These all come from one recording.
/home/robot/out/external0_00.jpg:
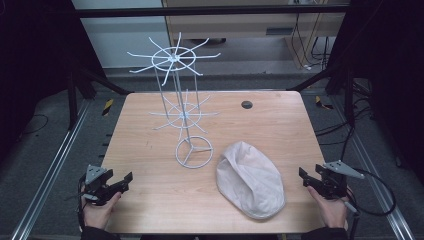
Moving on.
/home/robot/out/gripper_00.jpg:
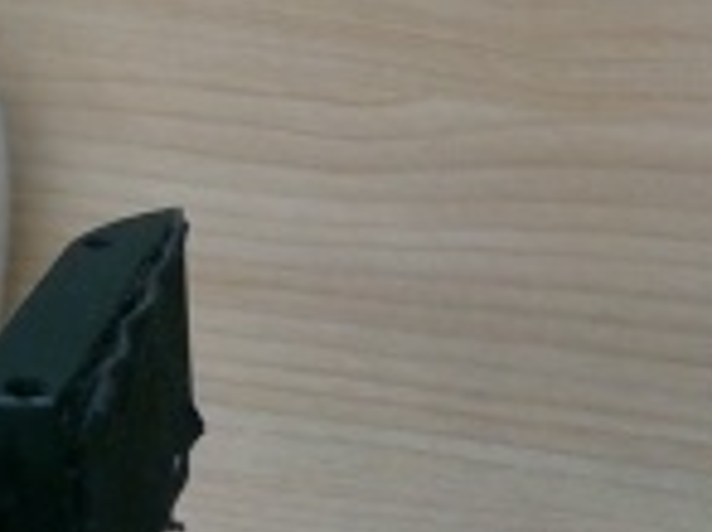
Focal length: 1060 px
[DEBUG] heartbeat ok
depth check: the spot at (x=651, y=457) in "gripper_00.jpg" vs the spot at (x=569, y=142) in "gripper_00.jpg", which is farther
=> spot at (x=569, y=142) in "gripper_00.jpg"
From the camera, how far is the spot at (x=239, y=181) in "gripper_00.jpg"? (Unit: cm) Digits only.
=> 21.4
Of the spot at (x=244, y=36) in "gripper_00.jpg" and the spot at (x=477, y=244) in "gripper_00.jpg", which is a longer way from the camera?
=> spot at (x=244, y=36) in "gripper_00.jpg"
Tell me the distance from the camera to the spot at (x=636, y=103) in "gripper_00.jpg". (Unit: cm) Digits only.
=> 21.7
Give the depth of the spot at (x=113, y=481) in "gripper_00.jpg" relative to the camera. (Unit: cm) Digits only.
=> 7.7
